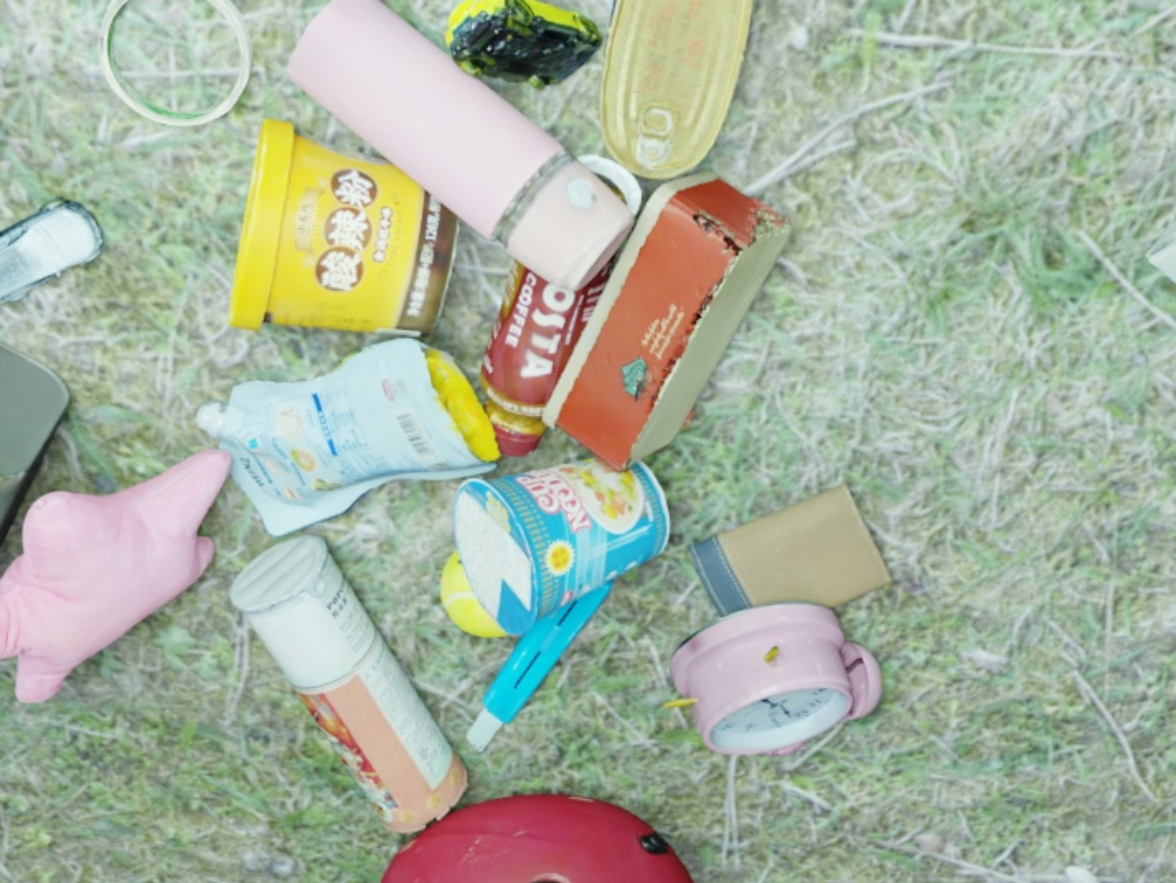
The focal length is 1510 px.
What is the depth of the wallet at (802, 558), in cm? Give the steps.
Opposite edges: (709, 597), (871, 532)
Physical span across the view ≈ 11.5 cm
Span in the image = √((871 - 709)² + (597 - 532)²) = 175 px
Depth = focal length × physical span / span in the image = 1510 × 11.5 / 175 = 99.2 cm
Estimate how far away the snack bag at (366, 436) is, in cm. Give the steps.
Opposite edges: (232, 471), (476, 394)
Physical span across the view ≈ 15.9 cm
Span in the image = √((476 - 232)² + (471 - 394)²) = 256 px
Depth = focal length × physical span / span in the image = 1510 × 15.9 / 256 = 93.8 cm
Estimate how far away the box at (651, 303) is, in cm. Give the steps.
Opposite edges: (735, 188), (590, 452)
Physical span across the view ≈ 17.5 cm
Span in the image = √((735 - 590)² + (452 - 188)²) = 301 px
Depth = focal length × physical span / span in the image = 1510 × 17.5 / 301 = 87.8 cm
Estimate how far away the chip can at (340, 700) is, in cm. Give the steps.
Opposite edges: (263, 551), (440, 817)
Physical span across the view ≈ 21.7 cm
Span in the image = √((440 - 263)² + (817 - 551)²) = 320 px
Depth = focal length × physical span / span in the image = 1510 × 21.7 / 320 = 102.4 cm
